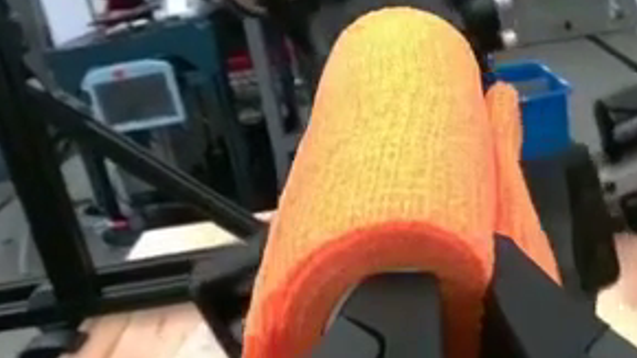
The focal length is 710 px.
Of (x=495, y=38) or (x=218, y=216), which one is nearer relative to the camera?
(x=495, y=38)

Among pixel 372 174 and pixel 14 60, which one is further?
pixel 14 60

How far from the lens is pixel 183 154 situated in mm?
2647

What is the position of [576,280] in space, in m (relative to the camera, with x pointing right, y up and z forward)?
(0.076, -0.030, 0.204)

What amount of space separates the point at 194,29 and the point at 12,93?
1.762m

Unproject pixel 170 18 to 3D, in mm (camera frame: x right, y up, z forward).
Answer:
(-480, 529, 2364)

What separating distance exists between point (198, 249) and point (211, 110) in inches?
70.64

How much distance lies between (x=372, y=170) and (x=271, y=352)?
0.027 m

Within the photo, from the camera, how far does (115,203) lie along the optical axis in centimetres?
254.1

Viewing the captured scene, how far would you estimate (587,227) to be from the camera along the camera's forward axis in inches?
8.71

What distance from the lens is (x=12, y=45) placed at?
63.0 centimetres

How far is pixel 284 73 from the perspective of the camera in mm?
2807

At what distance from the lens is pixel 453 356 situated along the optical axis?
90 mm

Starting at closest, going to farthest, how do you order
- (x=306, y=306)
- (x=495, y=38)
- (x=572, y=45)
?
(x=306, y=306) < (x=495, y=38) < (x=572, y=45)

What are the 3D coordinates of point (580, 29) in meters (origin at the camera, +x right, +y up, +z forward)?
(1.676, 0.952, 4.354)

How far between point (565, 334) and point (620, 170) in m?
0.191

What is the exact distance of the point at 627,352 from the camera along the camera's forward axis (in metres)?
0.067

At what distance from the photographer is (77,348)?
673 mm

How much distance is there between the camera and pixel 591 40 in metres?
4.096

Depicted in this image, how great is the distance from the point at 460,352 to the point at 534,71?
7.469 feet

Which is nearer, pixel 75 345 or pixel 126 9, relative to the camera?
pixel 75 345

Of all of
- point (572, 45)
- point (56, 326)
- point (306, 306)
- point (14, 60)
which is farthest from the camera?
point (572, 45)

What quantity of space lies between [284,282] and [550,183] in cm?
14.3
